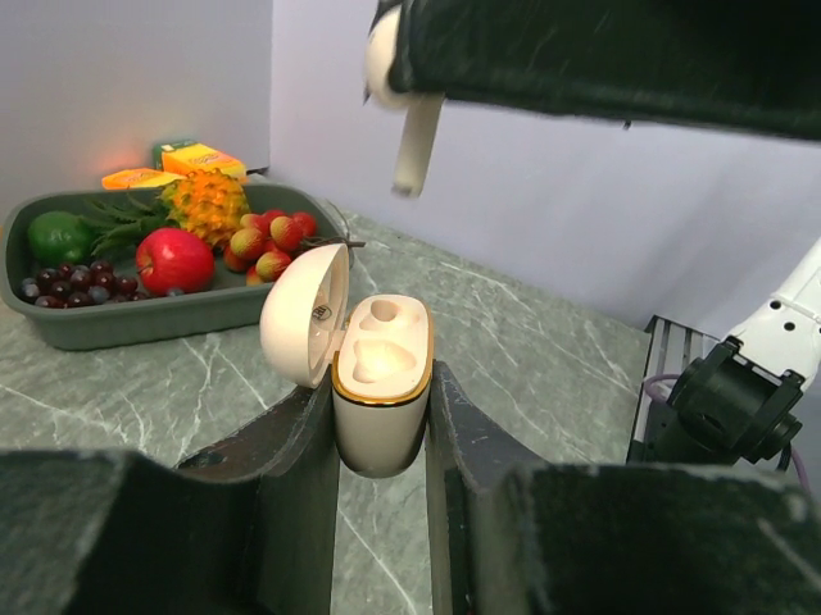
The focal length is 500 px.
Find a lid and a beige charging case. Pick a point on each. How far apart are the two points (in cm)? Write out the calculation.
Lid: at (303, 310), depth ≈ 10.6 cm
Beige charging case: at (380, 358), depth ≈ 12.3 cm
Offset in the image plane ≈ 1.9 cm
Depth offset = 12.3 - 10.6 = 1.7 cm
Distance = √(offset in the image plane² + depth offset²) = √(1.9² + 1.7²) = 2.5 cm
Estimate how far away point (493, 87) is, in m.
0.08
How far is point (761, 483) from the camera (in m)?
0.03
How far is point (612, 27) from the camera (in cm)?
8.0
